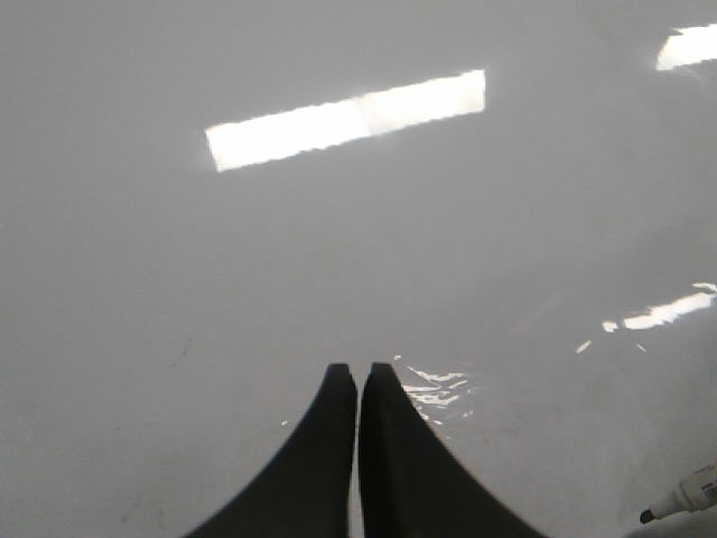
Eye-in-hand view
Please tell me the depth of pixel column 275, row 448 as seen from the camera. Answer in a sentence. I'd say 260 millimeters.
What's the spatial distance between pixel column 67, row 157 and pixel column 176, row 269? Tell me briefly. Close to 82 millimeters.
Compare the depth of pixel column 254, row 511 and pixel column 620, row 179; which is closer to the camera? Answer in a sentence. It's pixel column 254, row 511.
Camera-wise, pixel column 363, row 333 or pixel column 371, row 502, which is closer? Tell me briefly. Pixel column 371, row 502, it seems.
distance camera pixel column 67, row 157
Answer in a sentence. Its depth is about 286 millimeters.
Tell me how far into the scene pixel column 176, row 269 sits, measured from the camera. Answer in a sentence. It's about 278 millimeters away.
